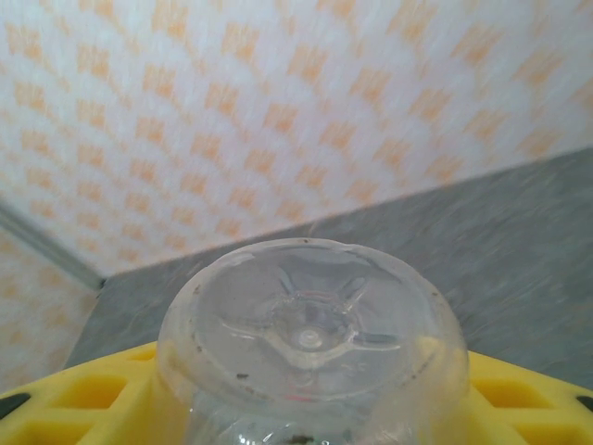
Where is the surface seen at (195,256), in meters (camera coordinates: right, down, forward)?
(-0.229, 0.081, 0.796)

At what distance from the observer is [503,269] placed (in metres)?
0.484

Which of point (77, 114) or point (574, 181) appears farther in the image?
point (77, 114)

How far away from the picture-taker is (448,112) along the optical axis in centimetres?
53.6

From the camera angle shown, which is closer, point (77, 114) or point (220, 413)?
point (220, 413)

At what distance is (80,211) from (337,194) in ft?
1.780

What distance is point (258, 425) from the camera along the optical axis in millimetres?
62

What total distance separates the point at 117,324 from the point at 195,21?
24.00 inches

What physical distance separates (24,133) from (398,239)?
2.195 feet

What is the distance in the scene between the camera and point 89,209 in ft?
2.467

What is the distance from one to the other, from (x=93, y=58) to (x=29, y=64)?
104 mm

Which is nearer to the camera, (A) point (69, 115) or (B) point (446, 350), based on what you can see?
(B) point (446, 350)

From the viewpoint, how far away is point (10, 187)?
725 mm

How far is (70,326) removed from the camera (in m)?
0.849

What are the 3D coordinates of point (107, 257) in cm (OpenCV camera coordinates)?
(-46.7, 9.1, 86.9)

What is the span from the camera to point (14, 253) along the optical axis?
0.775 metres

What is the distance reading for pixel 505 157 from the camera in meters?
0.581
